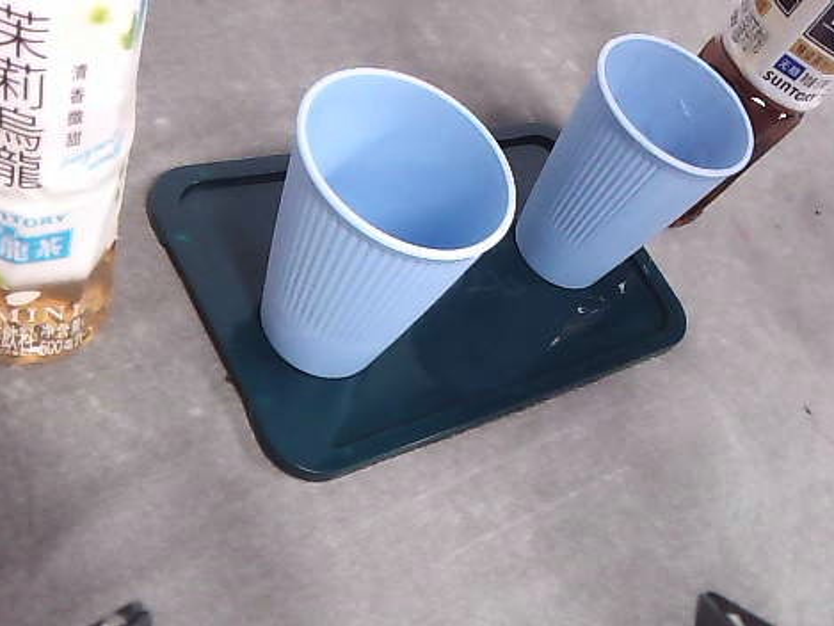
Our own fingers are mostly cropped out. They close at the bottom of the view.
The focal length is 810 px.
Prompt: hmm, the dark tray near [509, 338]... left of my hand or right? Format: JSON
Response: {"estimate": "right"}

Prompt: how far should the hand go to the side and up or down to be in front of the bottle near [781, 52]
(Unit: centimeters) Format: JSON Use signs: + is right and up.
Response: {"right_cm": 17.5, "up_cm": 10.5}

Prompt: fingertips to the bottle near [781, 52], forward component along the tool axis only? (Unit: centimeters) Format: JSON
Response: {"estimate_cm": 33.6}

Prompt: How far from the camera would you say the dark tray is? (Unit: centimeters) Format: JSON
Response: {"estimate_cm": 41.6}

